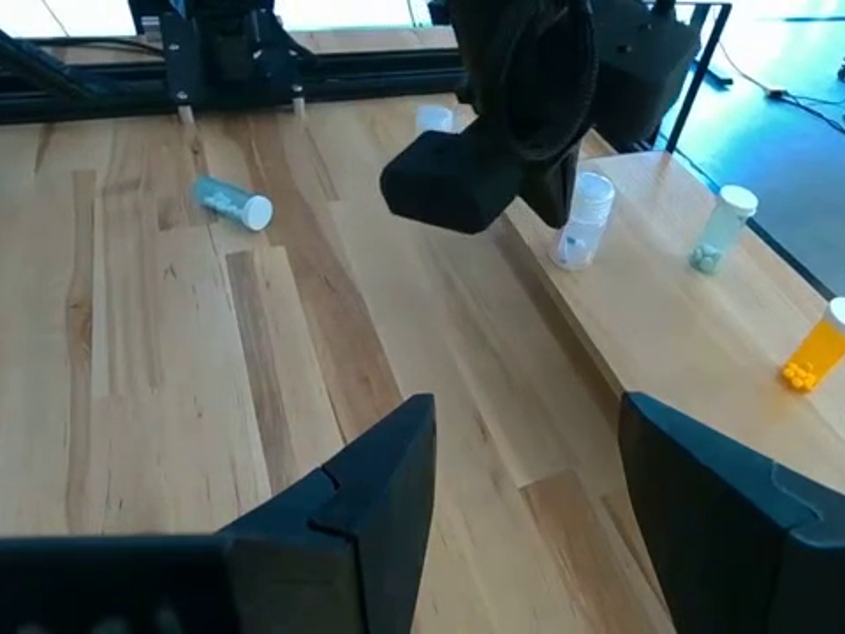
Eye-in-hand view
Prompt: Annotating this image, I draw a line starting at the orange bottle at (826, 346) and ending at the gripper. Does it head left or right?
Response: left

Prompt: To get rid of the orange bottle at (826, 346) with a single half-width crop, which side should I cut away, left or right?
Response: right

